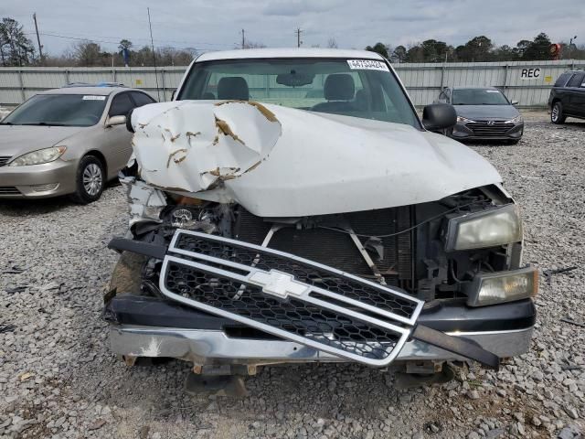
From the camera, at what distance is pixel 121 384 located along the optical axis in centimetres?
263

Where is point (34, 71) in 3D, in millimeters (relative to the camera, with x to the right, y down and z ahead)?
(-13270, -7586, 23328)

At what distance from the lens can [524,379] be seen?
2.66 m

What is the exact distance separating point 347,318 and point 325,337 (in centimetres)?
12

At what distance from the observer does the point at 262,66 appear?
3.72m

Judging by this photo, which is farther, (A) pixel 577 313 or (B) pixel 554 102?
(B) pixel 554 102

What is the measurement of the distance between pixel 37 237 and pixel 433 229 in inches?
183

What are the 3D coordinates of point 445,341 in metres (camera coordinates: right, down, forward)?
(0.61, 0.48, 1.80)

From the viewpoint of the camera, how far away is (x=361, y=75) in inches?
144

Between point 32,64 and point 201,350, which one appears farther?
point 32,64

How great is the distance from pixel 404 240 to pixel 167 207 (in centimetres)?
128

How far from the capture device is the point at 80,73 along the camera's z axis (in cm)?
2334

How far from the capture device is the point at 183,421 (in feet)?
7.72

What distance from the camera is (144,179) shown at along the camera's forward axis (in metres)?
2.45

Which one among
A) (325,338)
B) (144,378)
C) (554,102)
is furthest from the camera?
(554,102)

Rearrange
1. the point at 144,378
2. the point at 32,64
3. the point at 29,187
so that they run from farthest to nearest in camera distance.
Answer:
the point at 32,64 > the point at 29,187 > the point at 144,378

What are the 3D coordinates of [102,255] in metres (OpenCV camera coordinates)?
(-1.89, 0.36, 4.53)

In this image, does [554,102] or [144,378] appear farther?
[554,102]

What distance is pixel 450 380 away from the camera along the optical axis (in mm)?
2193

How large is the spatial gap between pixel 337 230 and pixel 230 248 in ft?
1.76

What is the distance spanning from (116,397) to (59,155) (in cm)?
442

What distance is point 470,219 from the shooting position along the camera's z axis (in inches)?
82.0

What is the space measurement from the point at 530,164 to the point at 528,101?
16.5 m
